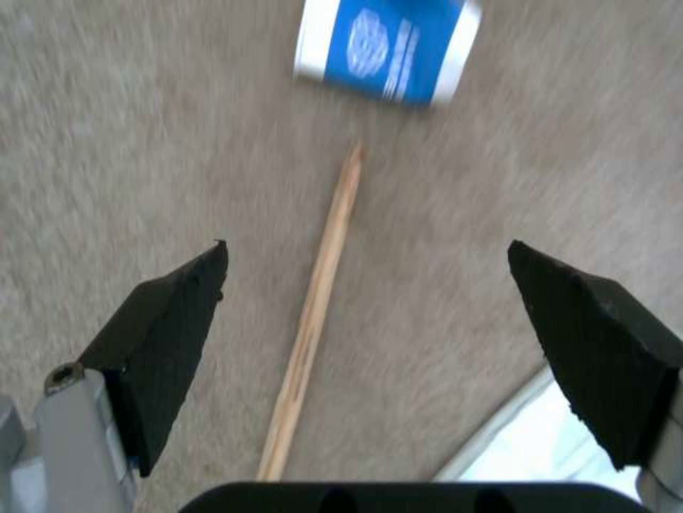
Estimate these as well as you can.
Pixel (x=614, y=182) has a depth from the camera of 23.6 cm.
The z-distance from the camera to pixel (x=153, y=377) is 8.0 cm.
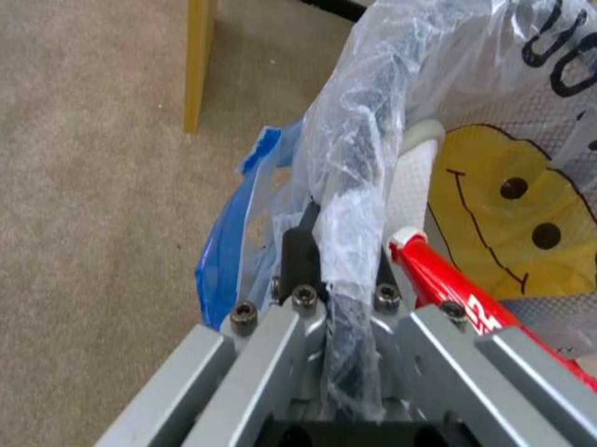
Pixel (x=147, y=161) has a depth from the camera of 54.4 cm.
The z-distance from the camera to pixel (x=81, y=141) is 52.2 cm.
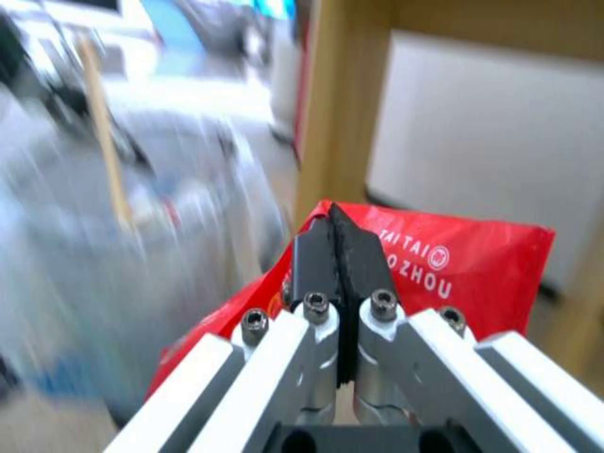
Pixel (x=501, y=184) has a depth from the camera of 107.3 cm.
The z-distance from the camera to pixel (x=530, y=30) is 73.9 cm.
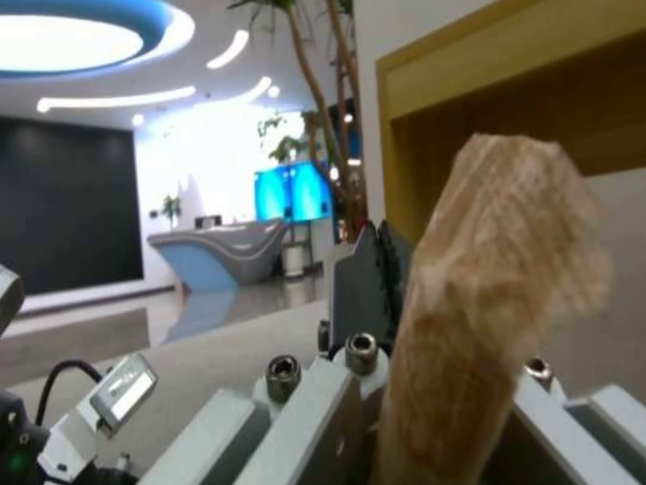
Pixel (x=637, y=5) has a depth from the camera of 49.0 cm.
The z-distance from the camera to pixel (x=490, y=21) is 63.5 cm.
